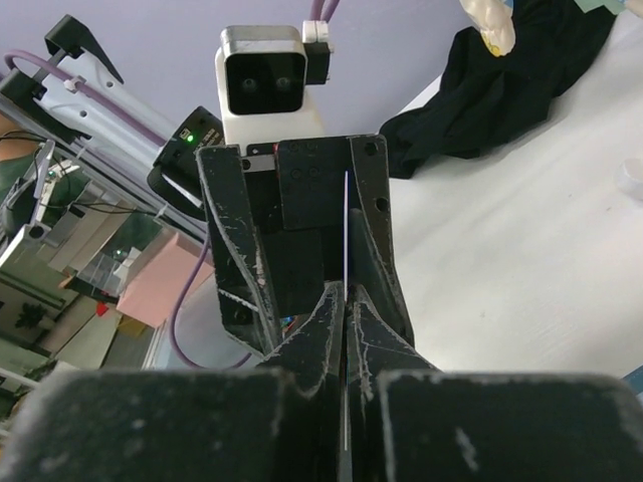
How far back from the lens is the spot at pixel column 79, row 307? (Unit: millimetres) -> about 5622 millimetres
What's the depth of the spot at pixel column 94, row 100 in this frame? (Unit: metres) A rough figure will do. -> about 0.38 metres
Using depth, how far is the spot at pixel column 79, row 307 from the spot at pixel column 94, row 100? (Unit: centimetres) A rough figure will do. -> about 603 centimetres
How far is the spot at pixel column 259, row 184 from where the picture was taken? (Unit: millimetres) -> about 246 millimetres
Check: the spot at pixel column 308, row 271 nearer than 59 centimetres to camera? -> yes
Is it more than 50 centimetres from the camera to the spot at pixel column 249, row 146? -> no
